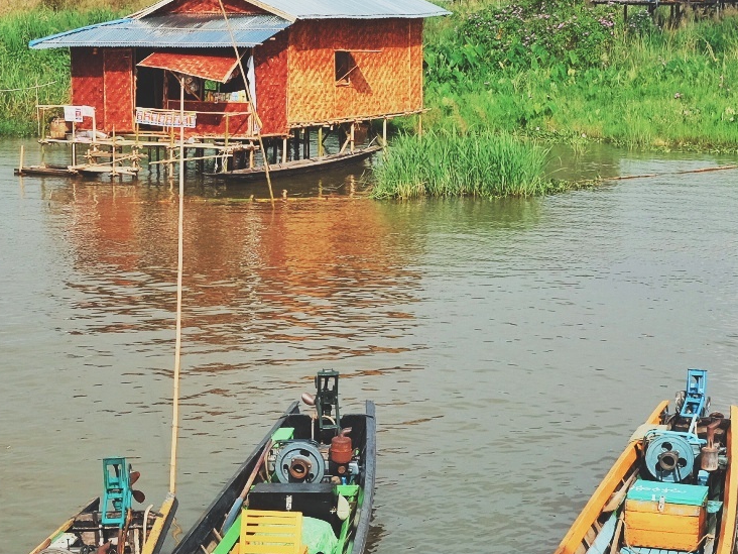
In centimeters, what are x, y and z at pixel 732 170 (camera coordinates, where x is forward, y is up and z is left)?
(3274, 233, -793)

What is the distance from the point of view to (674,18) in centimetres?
5296

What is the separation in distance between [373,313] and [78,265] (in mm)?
5358

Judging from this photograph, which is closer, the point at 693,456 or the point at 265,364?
the point at 693,456

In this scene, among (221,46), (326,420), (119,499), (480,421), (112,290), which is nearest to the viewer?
(119,499)

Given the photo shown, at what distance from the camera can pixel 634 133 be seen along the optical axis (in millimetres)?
36828

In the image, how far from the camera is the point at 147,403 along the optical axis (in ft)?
52.8

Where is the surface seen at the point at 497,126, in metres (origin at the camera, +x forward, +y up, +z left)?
(36.79, 3.69, -3.16)

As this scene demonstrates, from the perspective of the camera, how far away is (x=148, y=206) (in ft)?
92.8

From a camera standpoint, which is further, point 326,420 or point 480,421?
point 480,421

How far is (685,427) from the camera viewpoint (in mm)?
13236

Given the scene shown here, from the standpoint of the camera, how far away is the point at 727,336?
61.5 feet

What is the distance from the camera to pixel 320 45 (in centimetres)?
3100

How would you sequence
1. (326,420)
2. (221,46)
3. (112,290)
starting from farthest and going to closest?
(221,46), (112,290), (326,420)

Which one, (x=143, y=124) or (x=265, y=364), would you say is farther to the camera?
(x=143, y=124)

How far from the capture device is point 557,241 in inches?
973

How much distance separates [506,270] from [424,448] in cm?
822

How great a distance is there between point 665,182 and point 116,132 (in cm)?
1154

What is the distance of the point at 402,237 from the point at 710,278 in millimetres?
5600

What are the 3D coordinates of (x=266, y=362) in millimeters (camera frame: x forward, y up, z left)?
(17630, -1006, 1202)

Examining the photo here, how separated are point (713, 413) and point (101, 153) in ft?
66.9

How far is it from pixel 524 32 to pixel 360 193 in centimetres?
1568

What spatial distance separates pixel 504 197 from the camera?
2867 cm
